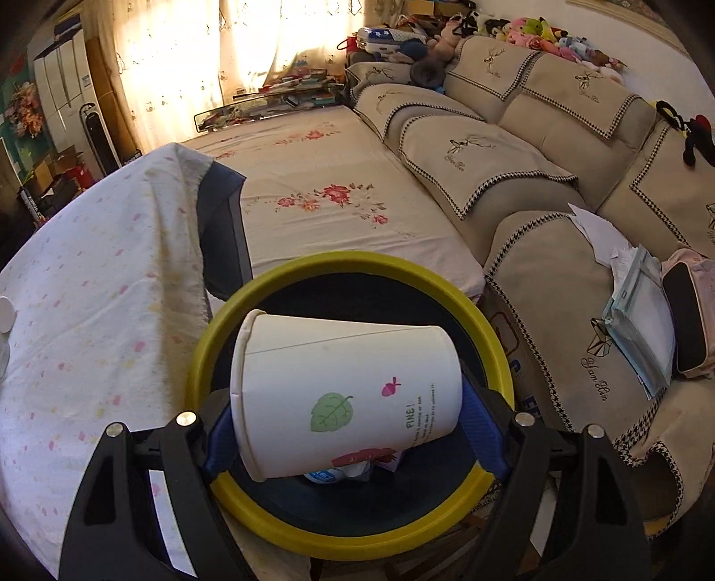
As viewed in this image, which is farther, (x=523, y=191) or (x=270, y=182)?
(x=270, y=182)

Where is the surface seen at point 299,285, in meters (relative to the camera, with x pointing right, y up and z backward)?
(-0.048, 0.006, -0.235)

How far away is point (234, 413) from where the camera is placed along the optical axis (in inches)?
3.18

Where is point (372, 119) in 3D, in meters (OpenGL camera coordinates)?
(0.101, 1.024, -1.387)

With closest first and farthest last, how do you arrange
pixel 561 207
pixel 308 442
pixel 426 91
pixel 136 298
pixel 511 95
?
pixel 308 442
pixel 136 298
pixel 561 207
pixel 511 95
pixel 426 91

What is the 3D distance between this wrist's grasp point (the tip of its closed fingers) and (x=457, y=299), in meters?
0.116

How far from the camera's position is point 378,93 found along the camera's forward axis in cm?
131.9

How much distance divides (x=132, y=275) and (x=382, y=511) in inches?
10.41

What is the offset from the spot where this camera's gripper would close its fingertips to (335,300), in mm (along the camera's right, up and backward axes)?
(-19, 30, -123)

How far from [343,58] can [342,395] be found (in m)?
2.791

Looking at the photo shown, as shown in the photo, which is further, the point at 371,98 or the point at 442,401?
the point at 371,98

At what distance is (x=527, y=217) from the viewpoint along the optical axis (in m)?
0.627

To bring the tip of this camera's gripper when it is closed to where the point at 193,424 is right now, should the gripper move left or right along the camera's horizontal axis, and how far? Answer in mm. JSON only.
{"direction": "left", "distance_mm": 50}

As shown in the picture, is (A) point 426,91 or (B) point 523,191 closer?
(B) point 523,191

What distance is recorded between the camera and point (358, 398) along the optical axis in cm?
9.4

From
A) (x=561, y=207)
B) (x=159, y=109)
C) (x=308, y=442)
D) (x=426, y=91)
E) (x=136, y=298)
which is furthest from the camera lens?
(x=159, y=109)

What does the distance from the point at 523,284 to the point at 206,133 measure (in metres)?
2.467

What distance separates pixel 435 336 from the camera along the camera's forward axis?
111 millimetres

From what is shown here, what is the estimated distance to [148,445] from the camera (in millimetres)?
57

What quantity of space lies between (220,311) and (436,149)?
0.994m

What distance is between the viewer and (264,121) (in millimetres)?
1780

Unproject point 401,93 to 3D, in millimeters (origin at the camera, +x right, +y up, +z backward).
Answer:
(258, 1114, -1227)

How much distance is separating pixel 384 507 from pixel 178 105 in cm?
295.6

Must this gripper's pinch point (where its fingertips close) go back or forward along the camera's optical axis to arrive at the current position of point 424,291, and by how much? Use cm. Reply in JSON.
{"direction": "forward", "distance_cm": 9.5}

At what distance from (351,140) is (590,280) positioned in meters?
1.433

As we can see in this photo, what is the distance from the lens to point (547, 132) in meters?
0.856

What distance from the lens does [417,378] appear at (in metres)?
0.099
